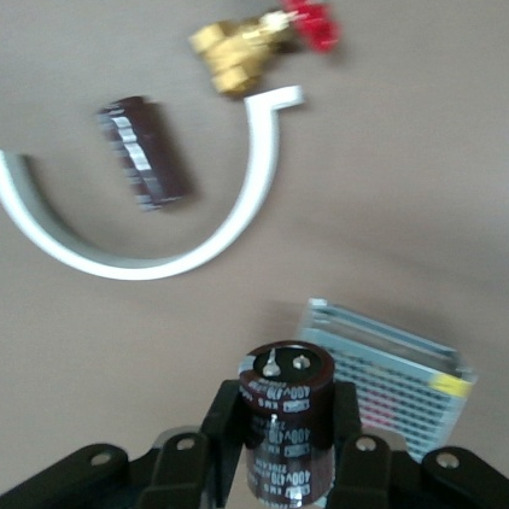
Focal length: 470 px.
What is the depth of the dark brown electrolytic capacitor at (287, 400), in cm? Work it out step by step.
Actual size ≈ 5.1 cm
Endpoints: (287, 340), (287, 508)
Size in pixels = 508 - 340 = 168 px
Depth = focal length · actual size / size in pixels = 470 · 5.1 / 168 = 14.3 cm
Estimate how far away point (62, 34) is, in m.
0.27
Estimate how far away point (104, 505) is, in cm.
10.4
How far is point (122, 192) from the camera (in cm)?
28.9
